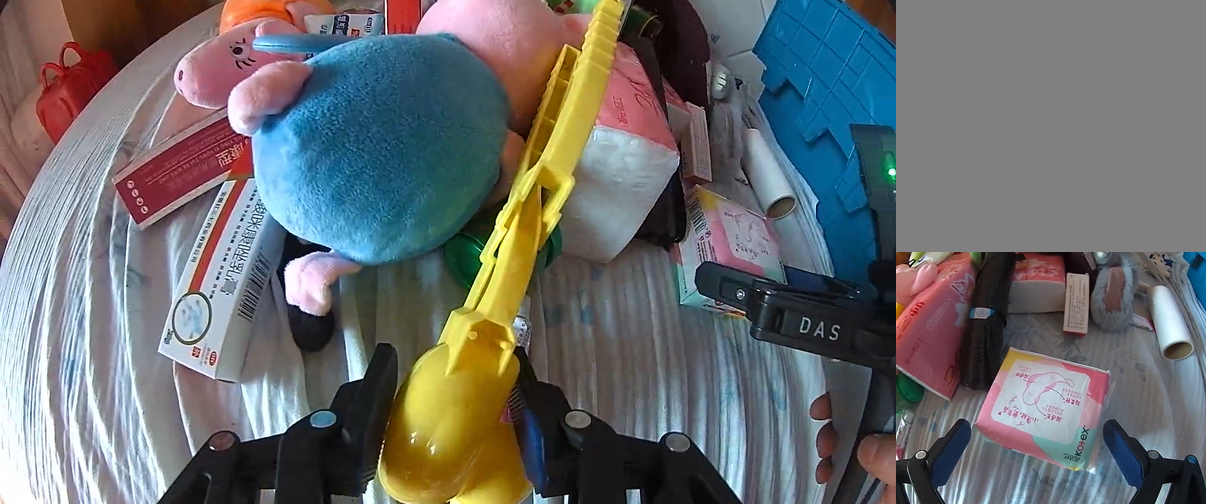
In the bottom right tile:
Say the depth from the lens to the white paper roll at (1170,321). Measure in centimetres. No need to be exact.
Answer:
It's about 14cm away.
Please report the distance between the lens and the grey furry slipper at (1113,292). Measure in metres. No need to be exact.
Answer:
I'd say 0.14m.
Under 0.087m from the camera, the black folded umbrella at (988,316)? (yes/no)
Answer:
no
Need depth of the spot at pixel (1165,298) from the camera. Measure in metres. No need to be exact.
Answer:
That's 0.15m.
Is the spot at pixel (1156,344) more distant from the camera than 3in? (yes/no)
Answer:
yes
